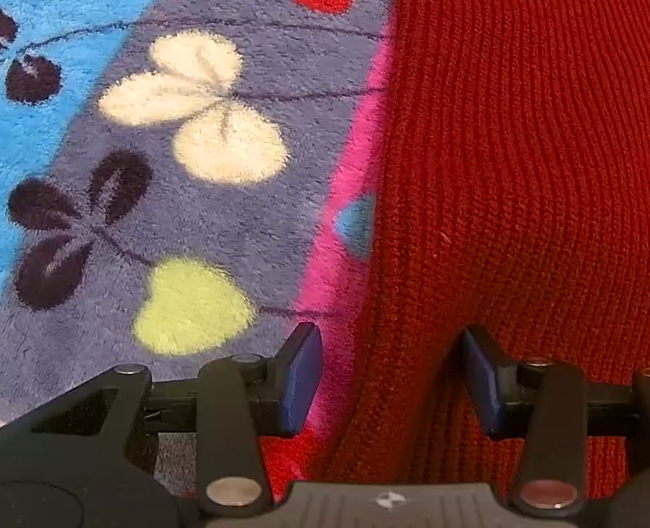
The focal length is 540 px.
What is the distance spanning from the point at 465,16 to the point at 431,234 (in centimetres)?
11.3

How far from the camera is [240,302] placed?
173mm

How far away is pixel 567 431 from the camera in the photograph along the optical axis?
0.07 m

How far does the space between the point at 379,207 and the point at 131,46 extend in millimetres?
121

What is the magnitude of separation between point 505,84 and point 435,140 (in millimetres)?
48

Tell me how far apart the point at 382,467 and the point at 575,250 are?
10.3cm

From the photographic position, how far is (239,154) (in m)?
0.19

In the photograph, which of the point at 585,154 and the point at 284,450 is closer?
the point at 284,450

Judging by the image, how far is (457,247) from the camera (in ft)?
0.57

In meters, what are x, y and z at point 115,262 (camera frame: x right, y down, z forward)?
(-0.071, 0.001, 0.171)

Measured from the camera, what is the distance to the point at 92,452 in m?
0.07

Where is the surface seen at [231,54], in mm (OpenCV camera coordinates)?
(-39, -82, 200)

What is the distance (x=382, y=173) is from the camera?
0.600 feet

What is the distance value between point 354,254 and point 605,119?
0.425 ft

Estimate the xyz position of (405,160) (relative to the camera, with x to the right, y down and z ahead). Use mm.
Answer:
(28, -36, 185)

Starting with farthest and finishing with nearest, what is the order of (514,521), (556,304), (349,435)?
(556,304), (349,435), (514,521)

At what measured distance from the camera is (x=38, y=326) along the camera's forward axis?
0.532 feet

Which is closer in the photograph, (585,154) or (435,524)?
(435,524)

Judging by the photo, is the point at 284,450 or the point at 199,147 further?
the point at 199,147

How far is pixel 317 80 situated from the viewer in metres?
0.20

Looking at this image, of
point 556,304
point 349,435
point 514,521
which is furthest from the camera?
point 556,304

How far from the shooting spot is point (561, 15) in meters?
0.23

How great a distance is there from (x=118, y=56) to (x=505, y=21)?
6.78 inches
